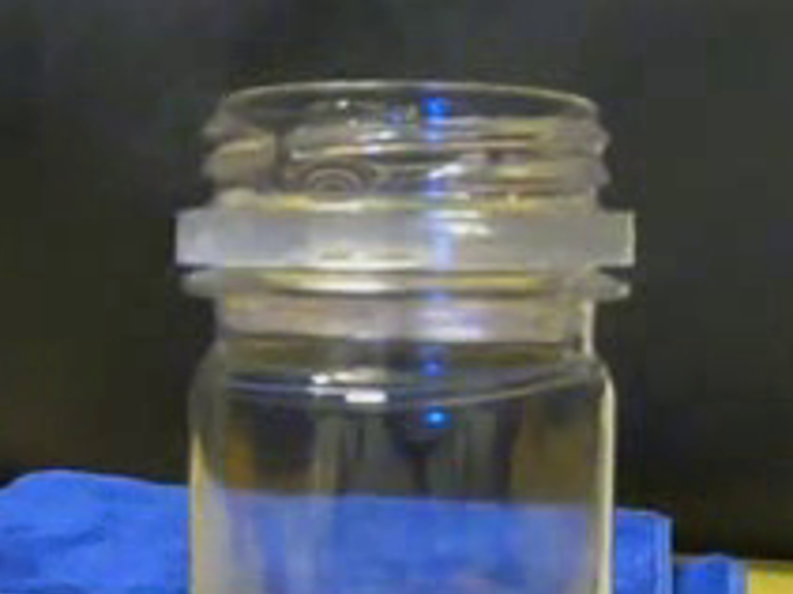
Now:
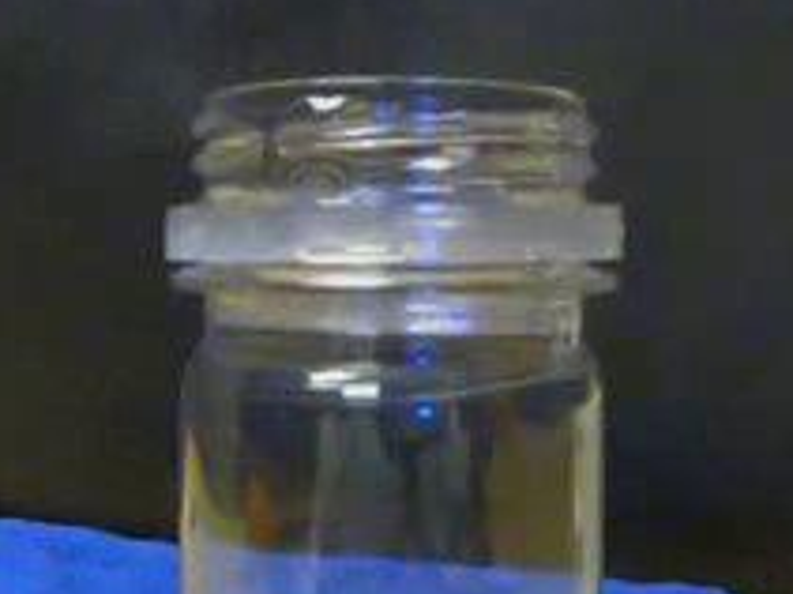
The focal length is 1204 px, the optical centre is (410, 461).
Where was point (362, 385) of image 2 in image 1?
moved
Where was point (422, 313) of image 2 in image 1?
moved
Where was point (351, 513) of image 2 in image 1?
moved
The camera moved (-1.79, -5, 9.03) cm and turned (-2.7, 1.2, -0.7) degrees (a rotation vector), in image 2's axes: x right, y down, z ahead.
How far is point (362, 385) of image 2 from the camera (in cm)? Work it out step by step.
Match in image 1: it moved, so can't triangulate
Depth: about 8.7 cm
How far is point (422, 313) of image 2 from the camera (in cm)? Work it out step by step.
Match in image 1: it moved, so can't triangulate
Depth: about 8.7 cm
